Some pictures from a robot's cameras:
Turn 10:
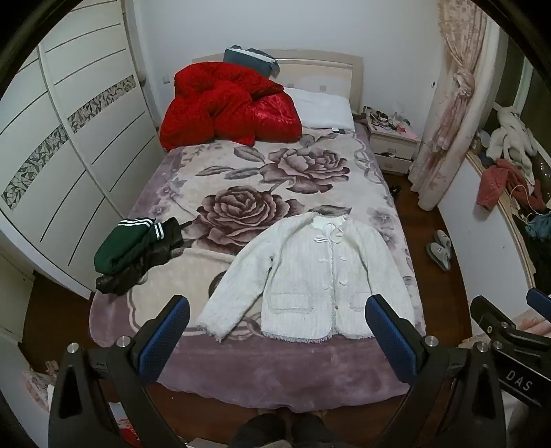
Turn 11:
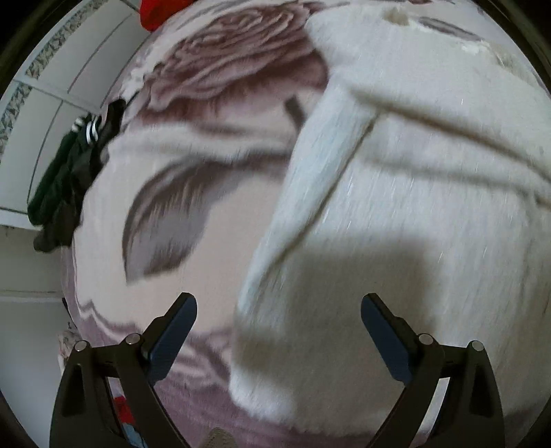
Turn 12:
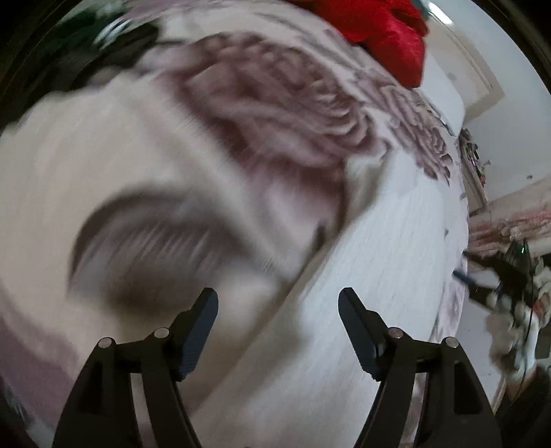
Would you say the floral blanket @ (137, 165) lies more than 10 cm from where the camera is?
Yep
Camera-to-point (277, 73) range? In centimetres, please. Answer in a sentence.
The distance between the lens and point (277, 73) is 32.5 cm.
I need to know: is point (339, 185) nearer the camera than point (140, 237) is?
Nope
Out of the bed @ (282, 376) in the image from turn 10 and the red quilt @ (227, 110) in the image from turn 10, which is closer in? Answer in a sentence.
Measured from the camera, the closer of the bed @ (282, 376) in the image from turn 10 and the red quilt @ (227, 110) in the image from turn 10 is the bed.
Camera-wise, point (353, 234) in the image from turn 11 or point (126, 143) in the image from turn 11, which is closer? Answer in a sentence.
Comparing point (353, 234) in the image from turn 11 and point (126, 143) in the image from turn 11, the smaller distance from the camera belongs to point (353, 234) in the image from turn 11.
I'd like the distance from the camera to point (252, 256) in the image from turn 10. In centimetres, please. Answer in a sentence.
Point (252, 256) in the image from turn 10 lies at roughly 80.4 cm from the camera.
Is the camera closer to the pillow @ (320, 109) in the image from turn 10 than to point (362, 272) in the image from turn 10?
Nope
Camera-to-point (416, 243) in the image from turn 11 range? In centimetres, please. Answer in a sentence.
The photo places point (416, 243) in the image from turn 11 at a depth of 12.8 cm.
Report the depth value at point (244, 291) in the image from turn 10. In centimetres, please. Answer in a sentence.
The depth of point (244, 291) in the image from turn 10 is 73.5 cm.
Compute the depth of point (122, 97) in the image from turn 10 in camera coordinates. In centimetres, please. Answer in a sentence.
By my estimate, point (122, 97) in the image from turn 10 is 112.7 cm from the camera.
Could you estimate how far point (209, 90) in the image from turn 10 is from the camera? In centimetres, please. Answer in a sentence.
Relative to the camera, point (209, 90) in the image from turn 10 sits at a depth of 119.6 cm.
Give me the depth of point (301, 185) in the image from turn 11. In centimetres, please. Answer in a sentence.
Point (301, 185) in the image from turn 11 lies at roughly 14.9 cm from the camera.
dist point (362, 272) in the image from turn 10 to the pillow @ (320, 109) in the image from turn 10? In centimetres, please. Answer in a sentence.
The 3D distance between point (362, 272) in the image from turn 10 and the pillow @ (320, 109) in the image from turn 10 comes to 136.0 cm.
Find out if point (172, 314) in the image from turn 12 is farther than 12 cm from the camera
Yep
